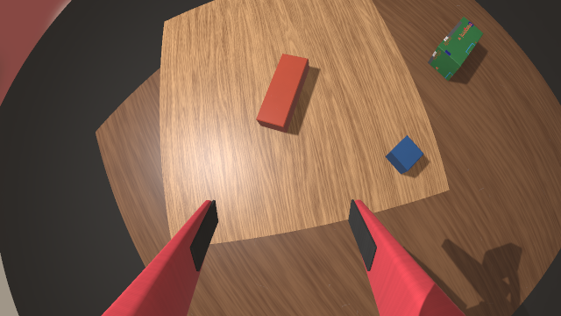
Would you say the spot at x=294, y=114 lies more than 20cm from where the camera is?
yes

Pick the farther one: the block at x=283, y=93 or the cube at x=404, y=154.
the block

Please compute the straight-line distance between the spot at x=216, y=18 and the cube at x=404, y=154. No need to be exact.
43cm

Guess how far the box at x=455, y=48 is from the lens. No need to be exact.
28cm

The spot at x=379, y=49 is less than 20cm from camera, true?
no

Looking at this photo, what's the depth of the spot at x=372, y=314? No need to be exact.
28cm

